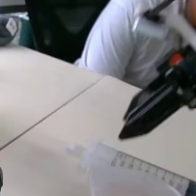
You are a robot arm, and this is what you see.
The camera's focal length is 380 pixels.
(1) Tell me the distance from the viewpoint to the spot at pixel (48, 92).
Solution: About 63.6 centimetres
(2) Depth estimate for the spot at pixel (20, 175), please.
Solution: About 40.6 centimetres
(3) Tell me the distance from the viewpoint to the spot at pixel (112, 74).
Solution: About 100.7 centimetres
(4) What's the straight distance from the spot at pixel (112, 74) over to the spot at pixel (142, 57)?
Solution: About 8.9 centimetres
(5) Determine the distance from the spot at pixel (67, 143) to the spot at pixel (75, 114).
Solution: About 9.3 centimetres
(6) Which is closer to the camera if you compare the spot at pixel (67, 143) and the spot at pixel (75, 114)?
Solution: The spot at pixel (67, 143)
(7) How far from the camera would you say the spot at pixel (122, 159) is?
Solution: About 44.9 centimetres
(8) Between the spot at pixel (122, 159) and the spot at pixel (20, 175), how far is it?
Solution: About 12.2 centimetres
